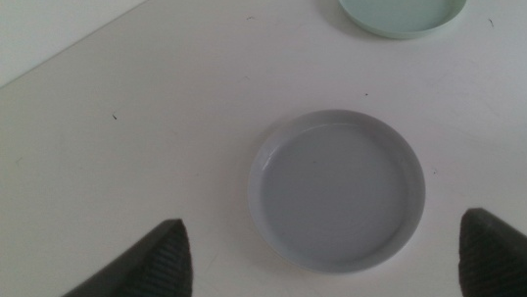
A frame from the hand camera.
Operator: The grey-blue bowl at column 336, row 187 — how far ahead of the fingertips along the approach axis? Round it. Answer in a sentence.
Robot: The remaining forward travel before the fingers are even with the grey-blue bowl at column 336, row 187 is 34 centimeters.
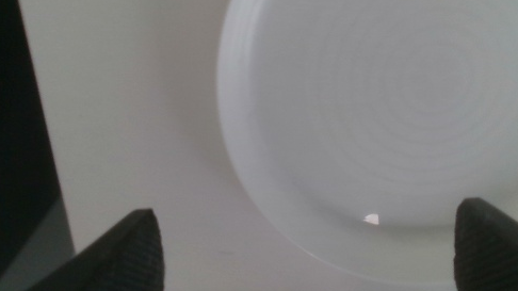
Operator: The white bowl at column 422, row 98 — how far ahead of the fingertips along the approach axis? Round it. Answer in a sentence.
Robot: The remaining forward travel before the fingers are even with the white bowl at column 422, row 98 is 10 centimeters.
